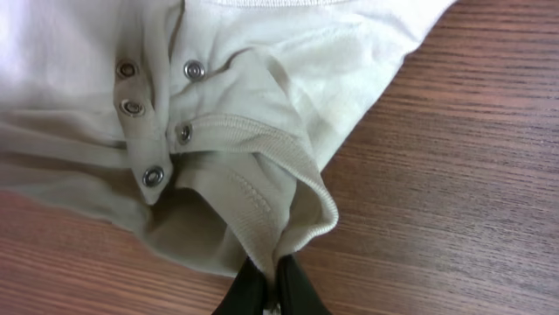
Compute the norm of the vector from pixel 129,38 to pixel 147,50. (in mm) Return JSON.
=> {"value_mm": 14}
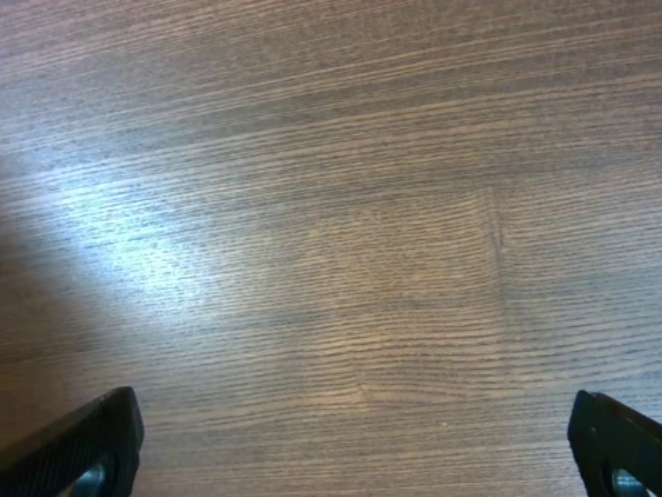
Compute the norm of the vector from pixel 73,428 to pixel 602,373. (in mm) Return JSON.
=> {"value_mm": 219}
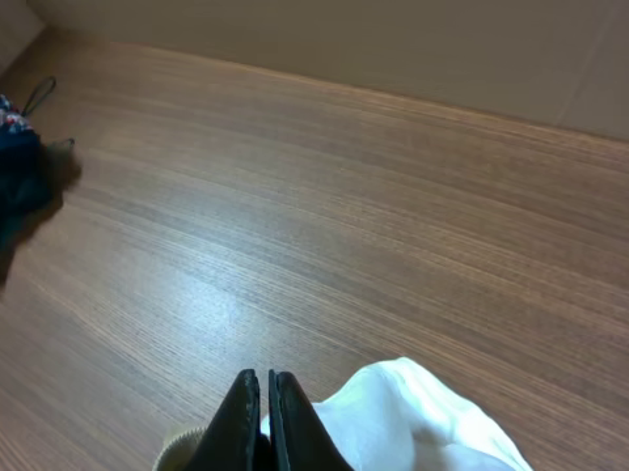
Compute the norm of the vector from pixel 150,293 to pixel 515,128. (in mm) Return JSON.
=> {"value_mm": 398}
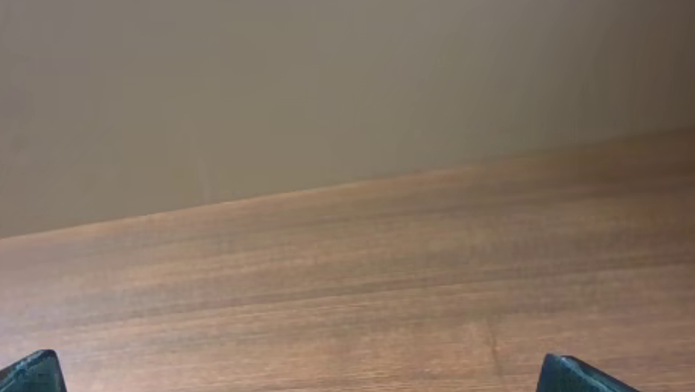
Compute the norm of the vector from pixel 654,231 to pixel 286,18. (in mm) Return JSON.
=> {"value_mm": 410}
